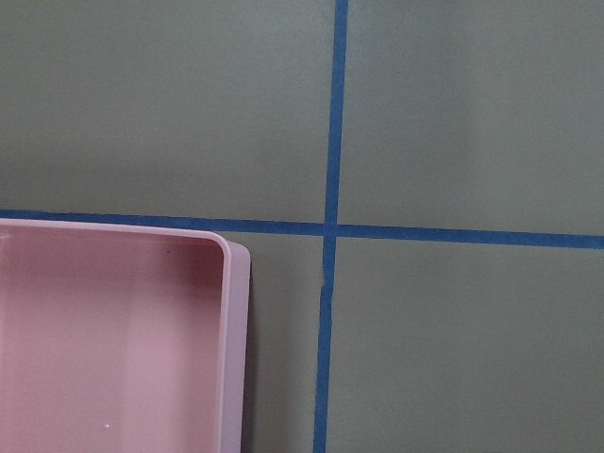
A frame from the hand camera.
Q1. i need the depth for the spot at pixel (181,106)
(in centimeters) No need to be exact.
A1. About 37 cm.

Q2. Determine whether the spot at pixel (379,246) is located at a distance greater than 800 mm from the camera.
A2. No.

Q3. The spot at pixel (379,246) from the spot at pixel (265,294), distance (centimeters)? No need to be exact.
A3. About 10 cm.

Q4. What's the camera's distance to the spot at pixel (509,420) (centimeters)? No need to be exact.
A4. About 34 cm.

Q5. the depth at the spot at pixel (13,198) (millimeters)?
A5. About 375 mm.

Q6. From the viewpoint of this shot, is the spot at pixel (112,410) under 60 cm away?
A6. Yes.

